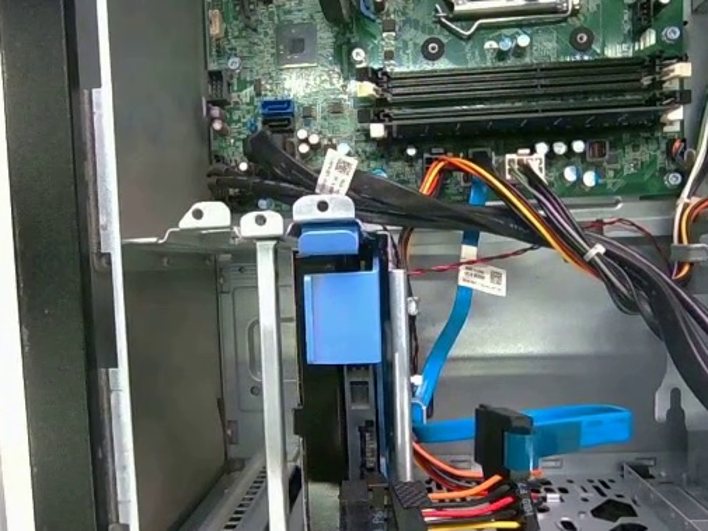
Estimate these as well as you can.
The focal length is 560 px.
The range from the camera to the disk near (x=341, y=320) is 6 in.
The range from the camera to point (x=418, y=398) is 9 in.
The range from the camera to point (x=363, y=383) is 6 in.
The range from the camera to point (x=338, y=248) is 6 in.
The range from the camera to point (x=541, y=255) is 12 in.
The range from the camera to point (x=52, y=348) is 6 in.
